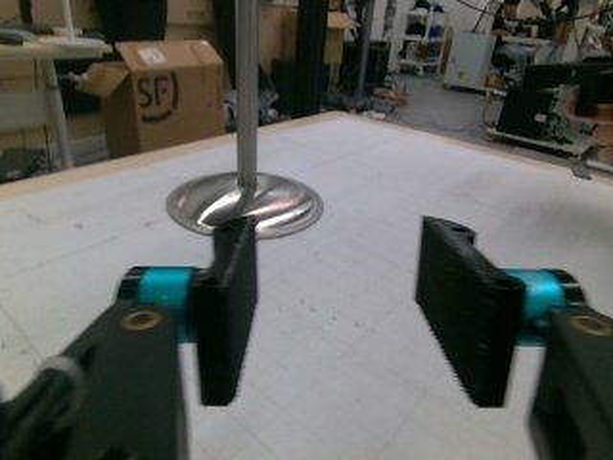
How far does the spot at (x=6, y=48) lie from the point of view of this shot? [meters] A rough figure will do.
about 1.25 m

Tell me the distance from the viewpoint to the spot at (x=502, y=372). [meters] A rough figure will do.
about 0.08 m

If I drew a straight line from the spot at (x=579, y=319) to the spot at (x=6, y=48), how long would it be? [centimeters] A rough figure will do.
about 163 cm

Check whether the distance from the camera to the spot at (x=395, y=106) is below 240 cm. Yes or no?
no

